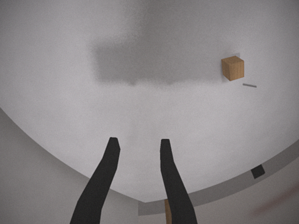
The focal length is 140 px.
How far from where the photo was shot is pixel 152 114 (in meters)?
0.227

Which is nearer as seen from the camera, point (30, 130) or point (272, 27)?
point (272, 27)

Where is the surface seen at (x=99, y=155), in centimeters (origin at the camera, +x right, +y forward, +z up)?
(-11.8, 30.1, -10.2)

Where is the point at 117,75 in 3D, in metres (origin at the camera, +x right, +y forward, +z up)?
(-0.044, 0.181, 0.051)

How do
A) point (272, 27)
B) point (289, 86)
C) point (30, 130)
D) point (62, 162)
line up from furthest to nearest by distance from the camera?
point (62, 162), point (30, 130), point (289, 86), point (272, 27)

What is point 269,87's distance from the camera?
0.638 ft

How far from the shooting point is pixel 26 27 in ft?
0.383

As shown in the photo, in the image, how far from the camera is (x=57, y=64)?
0.532 ft

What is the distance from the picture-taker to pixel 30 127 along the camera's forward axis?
9.59 inches

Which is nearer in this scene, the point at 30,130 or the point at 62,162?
the point at 30,130

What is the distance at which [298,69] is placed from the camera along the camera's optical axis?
0.161 meters

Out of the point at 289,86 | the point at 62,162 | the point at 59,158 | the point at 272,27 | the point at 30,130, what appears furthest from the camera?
the point at 62,162

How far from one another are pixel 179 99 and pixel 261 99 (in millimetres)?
177

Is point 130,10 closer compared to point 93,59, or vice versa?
point 130,10

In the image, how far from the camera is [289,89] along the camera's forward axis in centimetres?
19.3

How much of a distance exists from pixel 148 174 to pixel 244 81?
33.5 cm

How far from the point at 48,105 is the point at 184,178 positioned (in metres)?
0.427

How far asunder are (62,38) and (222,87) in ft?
0.813

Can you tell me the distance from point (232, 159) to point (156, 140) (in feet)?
0.875

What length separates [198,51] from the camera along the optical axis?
16.2 cm

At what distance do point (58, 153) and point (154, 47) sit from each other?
0.347 m

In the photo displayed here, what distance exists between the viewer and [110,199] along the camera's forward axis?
48.0 cm

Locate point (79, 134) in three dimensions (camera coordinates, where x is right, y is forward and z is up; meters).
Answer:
(-0.145, 0.256, -0.047)
